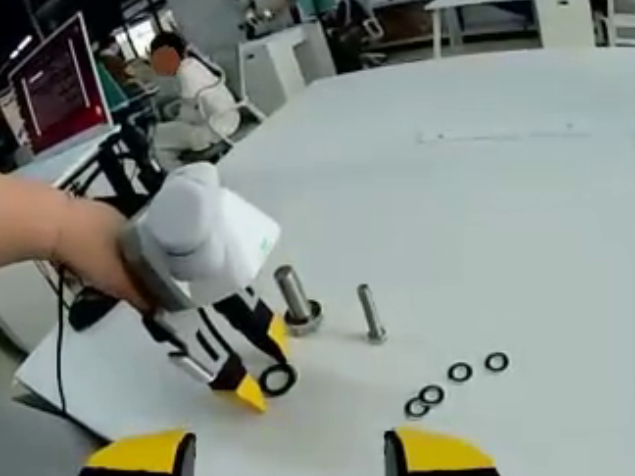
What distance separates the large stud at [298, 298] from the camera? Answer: 14.5 inches
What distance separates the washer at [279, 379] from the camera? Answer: 13.6 inches
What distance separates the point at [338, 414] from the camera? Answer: 11.7 inches
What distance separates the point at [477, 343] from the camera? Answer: 12.3 inches
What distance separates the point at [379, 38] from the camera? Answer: 171.0 inches
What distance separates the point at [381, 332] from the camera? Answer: 13.6 inches
